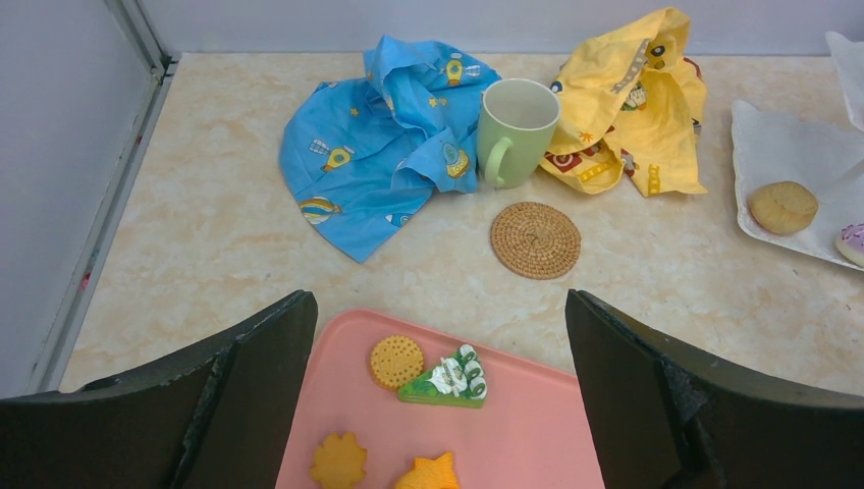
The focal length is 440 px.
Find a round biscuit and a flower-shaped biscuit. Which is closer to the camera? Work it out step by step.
Round biscuit: pixel (395, 361), depth ≈ 38.4 cm
Flower-shaped biscuit: pixel (339, 462), depth ≈ 33.2 cm
Depths: 33.2 < 38.4
Closer to the camera: flower-shaped biscuit
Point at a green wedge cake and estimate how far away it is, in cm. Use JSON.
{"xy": [449, 382], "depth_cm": 35.0}
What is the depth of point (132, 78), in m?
0.606
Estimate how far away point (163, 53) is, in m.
0.643
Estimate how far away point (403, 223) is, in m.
0.475
